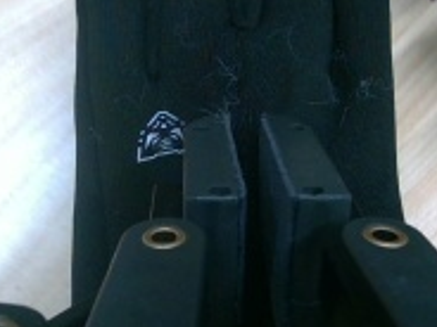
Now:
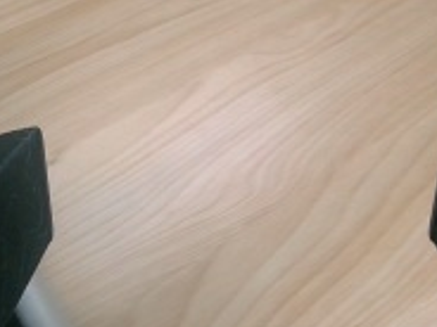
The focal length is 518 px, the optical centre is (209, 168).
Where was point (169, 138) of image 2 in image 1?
out of view
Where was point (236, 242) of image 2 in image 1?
out of view
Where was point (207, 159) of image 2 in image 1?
out of view
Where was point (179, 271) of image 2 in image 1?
out of view
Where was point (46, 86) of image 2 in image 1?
out of view
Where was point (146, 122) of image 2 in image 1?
out of view
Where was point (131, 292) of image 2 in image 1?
out of view
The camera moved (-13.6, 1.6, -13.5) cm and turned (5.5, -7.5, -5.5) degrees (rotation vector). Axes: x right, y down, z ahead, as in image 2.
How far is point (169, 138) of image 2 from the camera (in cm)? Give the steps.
In image 1: out of view, so can't triangulate
Depth ≈ 30.8 cm
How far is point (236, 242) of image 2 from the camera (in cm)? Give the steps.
In image 1: out of view, so can't triangulate
Depth ≈ 28.0 cm
